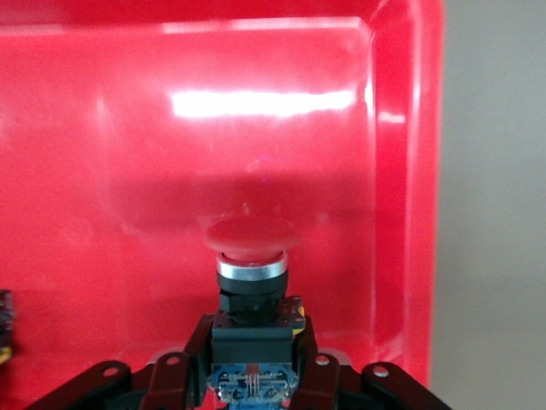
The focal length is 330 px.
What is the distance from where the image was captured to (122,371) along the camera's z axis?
108mm

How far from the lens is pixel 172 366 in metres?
0.11

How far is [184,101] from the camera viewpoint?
0.18 m

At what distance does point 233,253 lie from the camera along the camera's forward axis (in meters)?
0.13

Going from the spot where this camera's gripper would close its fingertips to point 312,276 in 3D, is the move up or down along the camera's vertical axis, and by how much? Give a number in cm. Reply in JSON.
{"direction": "up", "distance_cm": 2.2}

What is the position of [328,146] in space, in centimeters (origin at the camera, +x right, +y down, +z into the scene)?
(2.9, -3.5, 18.4)

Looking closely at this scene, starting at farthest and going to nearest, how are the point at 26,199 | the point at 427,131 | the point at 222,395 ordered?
the point at 26,199 → the point at 427,131 → the point at 222,395

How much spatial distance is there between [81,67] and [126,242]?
0.10m

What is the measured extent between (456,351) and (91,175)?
24.5 cm

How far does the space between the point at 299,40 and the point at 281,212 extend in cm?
9.3

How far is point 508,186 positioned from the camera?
19.1 centimetres

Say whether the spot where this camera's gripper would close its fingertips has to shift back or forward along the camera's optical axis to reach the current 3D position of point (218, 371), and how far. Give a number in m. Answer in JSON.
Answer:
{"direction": "back", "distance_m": 0.037}

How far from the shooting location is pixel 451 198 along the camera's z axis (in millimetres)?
191

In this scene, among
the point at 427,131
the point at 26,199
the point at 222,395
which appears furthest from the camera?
the point at 26,199

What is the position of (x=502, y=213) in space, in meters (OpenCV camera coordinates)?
(0.134, 0.003, 0.194)

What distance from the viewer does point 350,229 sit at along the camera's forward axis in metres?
0.19

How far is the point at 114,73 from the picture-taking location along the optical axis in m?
0.17

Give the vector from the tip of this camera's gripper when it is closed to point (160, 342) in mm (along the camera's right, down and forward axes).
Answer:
(-60, 19, 37)

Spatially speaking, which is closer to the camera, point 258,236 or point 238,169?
point 258,236

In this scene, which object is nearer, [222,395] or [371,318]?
[222,395]

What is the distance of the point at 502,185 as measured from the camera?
0.626 ft

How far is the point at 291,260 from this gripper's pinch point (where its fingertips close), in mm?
48

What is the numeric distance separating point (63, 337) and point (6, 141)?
118 millimetres

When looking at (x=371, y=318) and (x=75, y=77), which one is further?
(x=371, y=318)

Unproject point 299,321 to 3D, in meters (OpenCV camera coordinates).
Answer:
(0.009, 0.045, 0.131)

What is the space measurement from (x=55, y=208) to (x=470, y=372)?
27.3 centimetres

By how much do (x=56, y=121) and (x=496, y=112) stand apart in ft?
0.80
